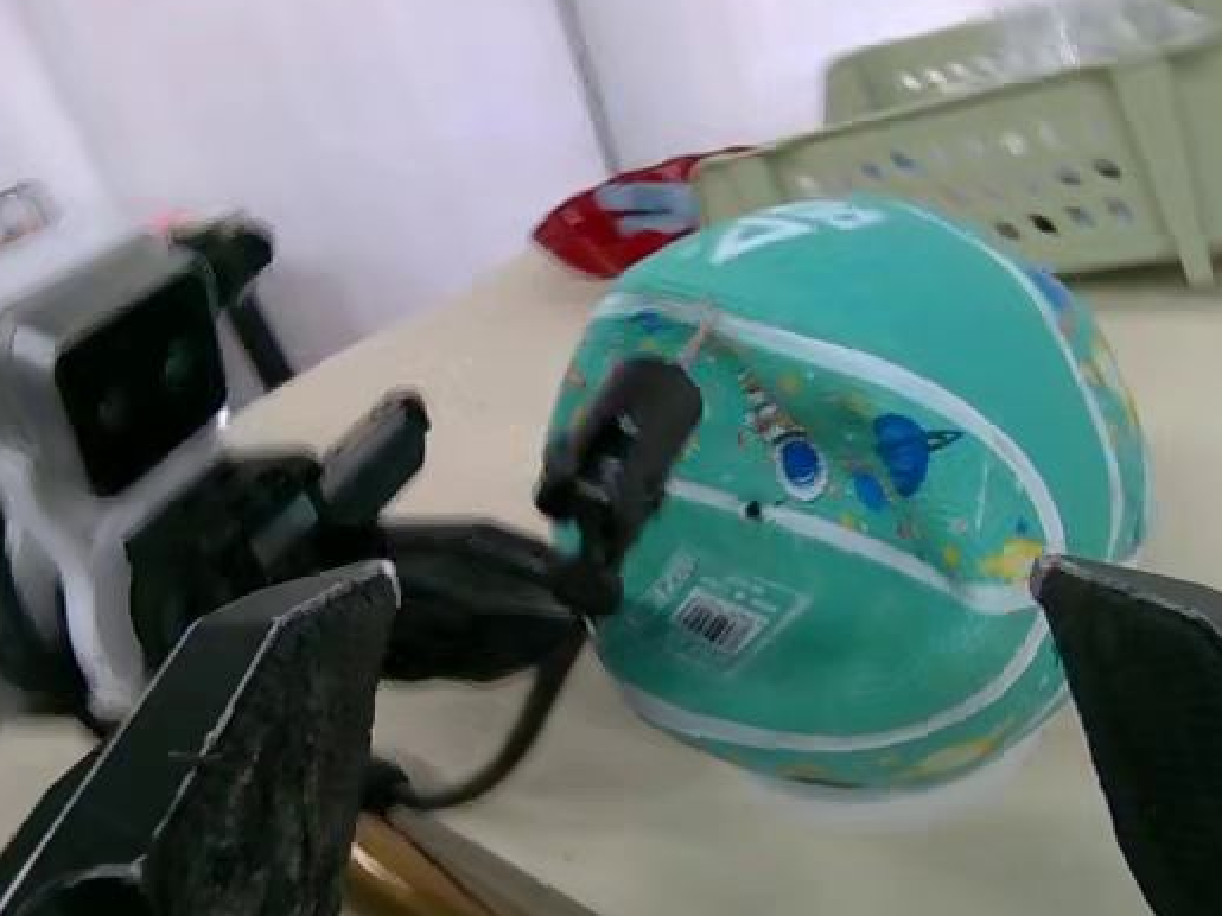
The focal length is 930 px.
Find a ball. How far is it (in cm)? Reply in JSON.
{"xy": [921, 425], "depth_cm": 20.1}
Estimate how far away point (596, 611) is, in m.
0.178
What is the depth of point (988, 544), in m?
0.199
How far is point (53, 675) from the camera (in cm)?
21.2
